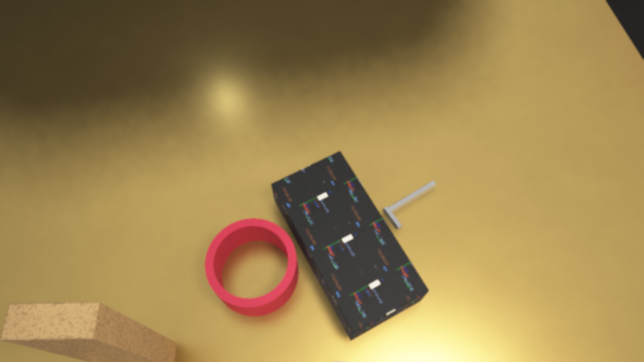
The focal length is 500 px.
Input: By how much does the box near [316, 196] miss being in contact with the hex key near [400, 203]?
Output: 1.8 cm
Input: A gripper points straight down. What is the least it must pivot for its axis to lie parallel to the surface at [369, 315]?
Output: 89 deg
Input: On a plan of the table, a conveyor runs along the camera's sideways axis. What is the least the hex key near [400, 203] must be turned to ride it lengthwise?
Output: 32 deg
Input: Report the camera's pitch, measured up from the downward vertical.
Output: 26 deg
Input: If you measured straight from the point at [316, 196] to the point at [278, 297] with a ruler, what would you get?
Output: 11.3 cm
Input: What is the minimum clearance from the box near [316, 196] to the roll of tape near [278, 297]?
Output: 0.9 cm
